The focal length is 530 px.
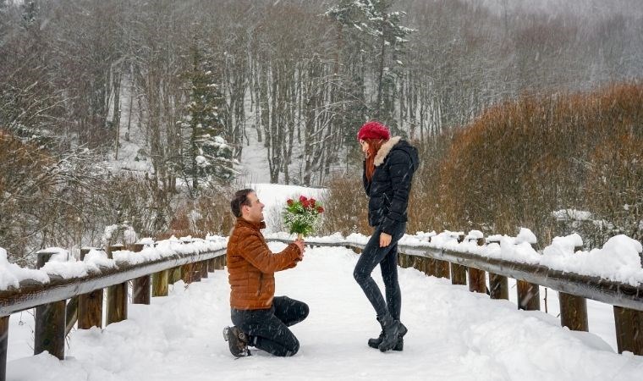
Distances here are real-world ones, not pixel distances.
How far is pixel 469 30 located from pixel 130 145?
39.5 metres

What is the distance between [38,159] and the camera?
34.9ft

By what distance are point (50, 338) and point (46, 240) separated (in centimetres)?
942

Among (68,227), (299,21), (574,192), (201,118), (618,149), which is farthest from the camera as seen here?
(299,21)

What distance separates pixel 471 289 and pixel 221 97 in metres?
42.6

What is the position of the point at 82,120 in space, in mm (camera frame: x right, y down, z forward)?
(-19367, -5656, 43219)

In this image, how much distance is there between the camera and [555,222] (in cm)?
1967

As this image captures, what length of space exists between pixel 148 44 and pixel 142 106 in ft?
35.7

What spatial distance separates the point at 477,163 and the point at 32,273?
22.1m

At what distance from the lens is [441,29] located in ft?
192

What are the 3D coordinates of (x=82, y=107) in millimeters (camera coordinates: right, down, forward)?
(-19213, -6631, 42875)

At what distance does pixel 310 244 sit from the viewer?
29.0m

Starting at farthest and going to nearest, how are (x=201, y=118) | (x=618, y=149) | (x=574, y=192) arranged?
(x=201, y=118) → (x=574, y=192) → (x=618, y=149)

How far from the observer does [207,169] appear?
41875 millimetres

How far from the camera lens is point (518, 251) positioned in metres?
4.78

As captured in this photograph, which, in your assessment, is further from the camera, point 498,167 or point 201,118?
point 201,118

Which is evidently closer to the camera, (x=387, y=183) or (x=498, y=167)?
(x=387, y=183)

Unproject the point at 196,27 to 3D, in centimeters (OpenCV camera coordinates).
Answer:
(-1229, -1604, 5253)

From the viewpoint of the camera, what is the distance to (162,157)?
123 ft

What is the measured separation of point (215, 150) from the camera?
141ft

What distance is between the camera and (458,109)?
173 ft

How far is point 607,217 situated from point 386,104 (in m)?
39.6

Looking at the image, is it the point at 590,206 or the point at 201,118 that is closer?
the point at 590,206
